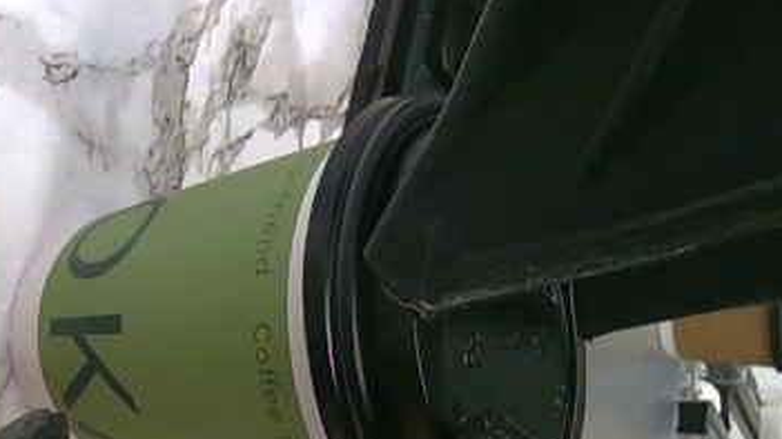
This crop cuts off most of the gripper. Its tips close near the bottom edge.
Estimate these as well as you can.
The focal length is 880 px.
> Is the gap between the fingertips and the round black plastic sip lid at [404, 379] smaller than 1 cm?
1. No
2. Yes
1. No
